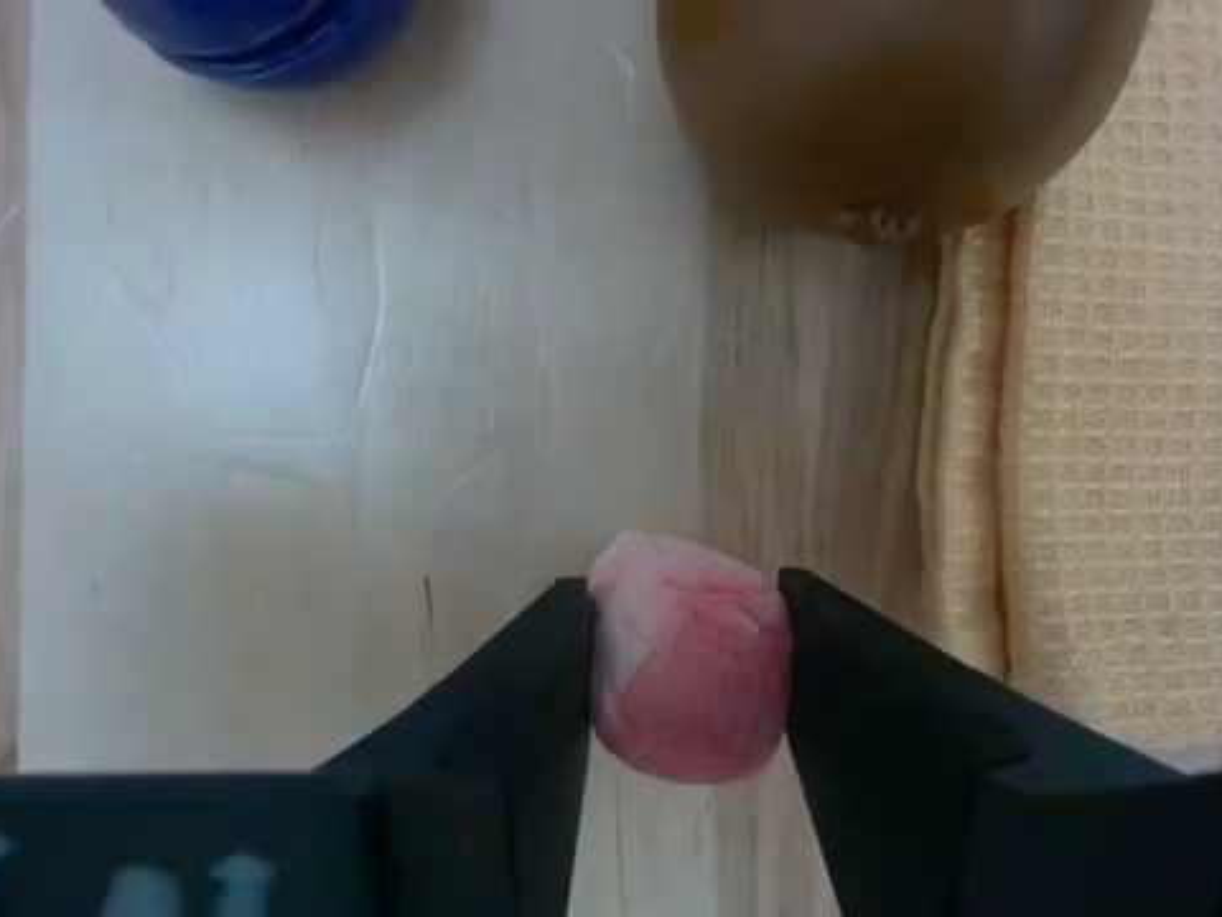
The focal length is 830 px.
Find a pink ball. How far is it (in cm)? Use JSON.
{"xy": [693, 638], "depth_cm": 9.1}
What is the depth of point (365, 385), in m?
0.111
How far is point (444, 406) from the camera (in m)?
0.113
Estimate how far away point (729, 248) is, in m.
0.115
